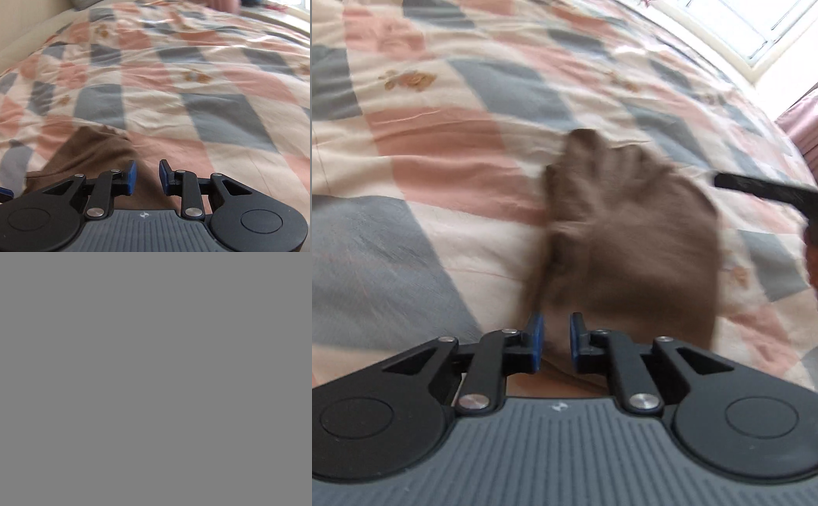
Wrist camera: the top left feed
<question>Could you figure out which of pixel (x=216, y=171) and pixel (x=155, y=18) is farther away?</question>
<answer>Pixel (x=155, y=18) is farther.</answer>
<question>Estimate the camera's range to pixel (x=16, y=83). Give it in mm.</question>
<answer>The depth is 493 mm.</answer>
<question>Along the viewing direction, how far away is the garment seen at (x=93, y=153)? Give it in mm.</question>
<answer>Somewhere near 242 mm.</answer>
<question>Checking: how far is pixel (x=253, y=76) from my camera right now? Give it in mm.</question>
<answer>Approximately 331 mm.</answer>
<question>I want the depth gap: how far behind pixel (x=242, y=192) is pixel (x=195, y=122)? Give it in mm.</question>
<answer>Roughly 223 mm farther from the camera.</answer>
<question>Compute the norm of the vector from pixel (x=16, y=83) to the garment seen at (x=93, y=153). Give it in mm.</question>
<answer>~585 mm</answer>
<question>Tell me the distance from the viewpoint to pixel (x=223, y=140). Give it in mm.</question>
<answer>I'd estimate 257 mm.</answer>
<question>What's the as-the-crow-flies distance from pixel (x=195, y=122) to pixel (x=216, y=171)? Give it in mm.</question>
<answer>My estimate is 106 mm.</answer>
